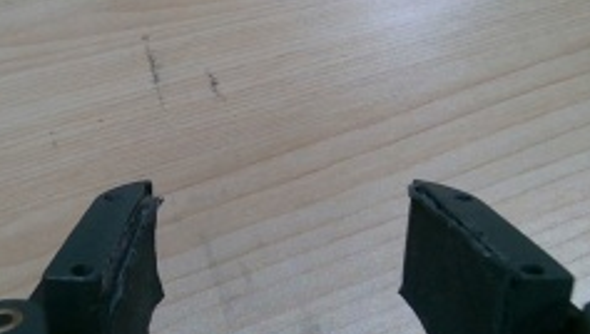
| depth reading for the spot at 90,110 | 0.20 meters |
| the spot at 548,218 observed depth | 0.17 meters |
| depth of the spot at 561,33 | 0.22 meters |
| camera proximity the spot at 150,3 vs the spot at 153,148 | the spot at 153,148 |
